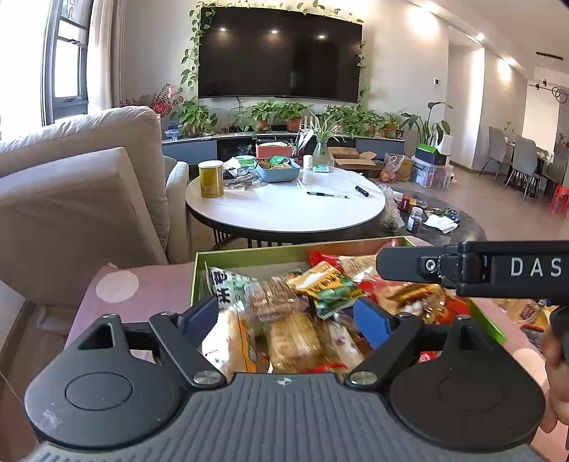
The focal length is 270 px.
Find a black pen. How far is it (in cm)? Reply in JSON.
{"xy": [311, 193], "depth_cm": 92.5}
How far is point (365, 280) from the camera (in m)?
0.271
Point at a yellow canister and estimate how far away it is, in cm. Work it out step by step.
Position in the image: (210, 169)
Endpoints: (210, 160), (212, 198)
Span in pixels = √((212 − 210)² + (198 − 160)²) = 38 px
True span ≈ 12.7 cm
Depth = focal length × true span ÷ span in pixels = 270 × 12.7 ÷ 38 = 90.2 cm
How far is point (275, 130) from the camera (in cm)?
230.1
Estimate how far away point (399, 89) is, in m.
2.466
